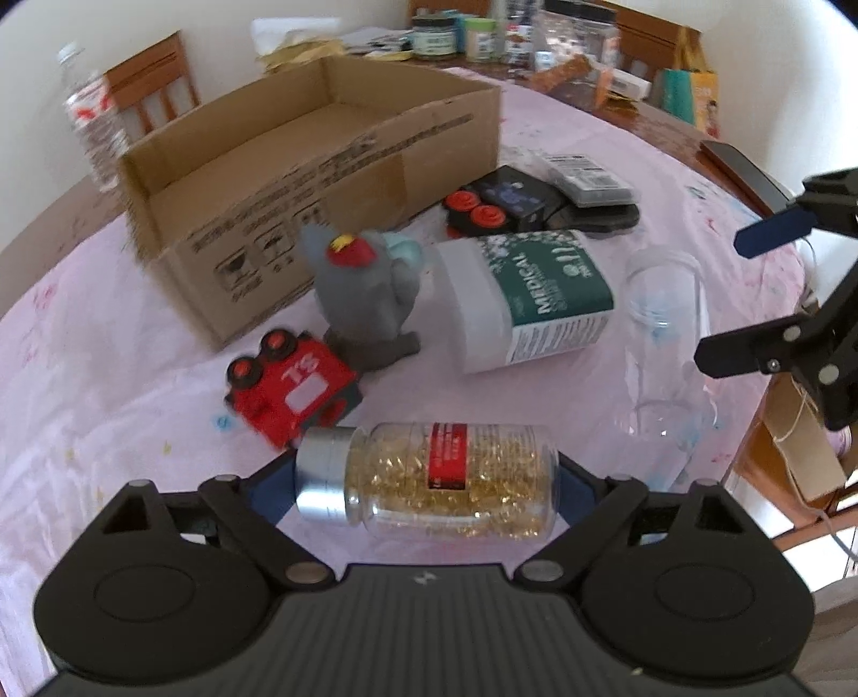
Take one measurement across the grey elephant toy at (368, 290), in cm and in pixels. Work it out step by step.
Real span ≈ 4.3 cm
Edges: (319, 303), (419, 278)
Span in pixels = √((419 − 319)² + (303 − 278)²) = 103 px
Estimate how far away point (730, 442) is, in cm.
16.3
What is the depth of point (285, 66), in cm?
43.4
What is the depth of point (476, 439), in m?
0.13
